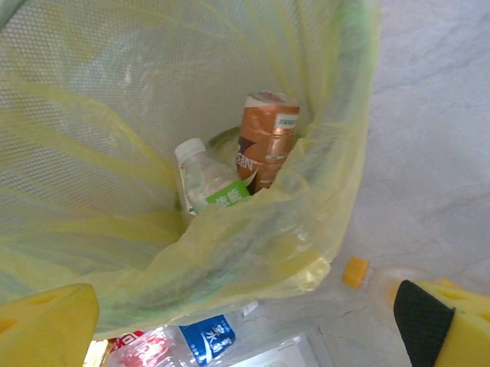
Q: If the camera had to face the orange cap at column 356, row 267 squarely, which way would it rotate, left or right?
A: right
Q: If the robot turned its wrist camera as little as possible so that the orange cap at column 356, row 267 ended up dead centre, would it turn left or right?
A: right
